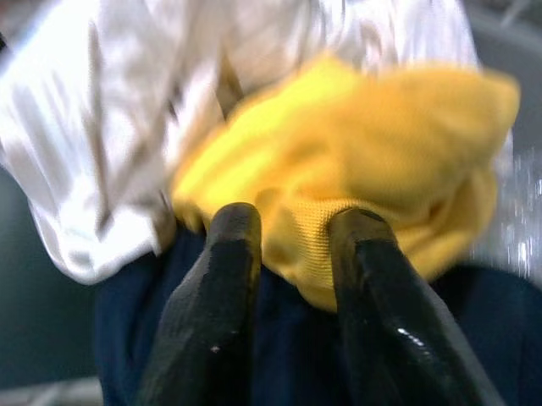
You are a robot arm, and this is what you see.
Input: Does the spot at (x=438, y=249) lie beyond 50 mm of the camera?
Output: Yes
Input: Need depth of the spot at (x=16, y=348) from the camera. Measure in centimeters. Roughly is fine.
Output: Approximately 17 cm
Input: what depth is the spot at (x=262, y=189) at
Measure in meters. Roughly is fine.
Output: Approximately 0.13 m
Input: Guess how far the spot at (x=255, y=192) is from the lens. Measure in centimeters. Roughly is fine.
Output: Approximately 13 cm
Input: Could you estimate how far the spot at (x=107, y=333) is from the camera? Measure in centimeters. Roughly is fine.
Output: Approximately 17 cm
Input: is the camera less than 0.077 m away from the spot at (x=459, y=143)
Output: No
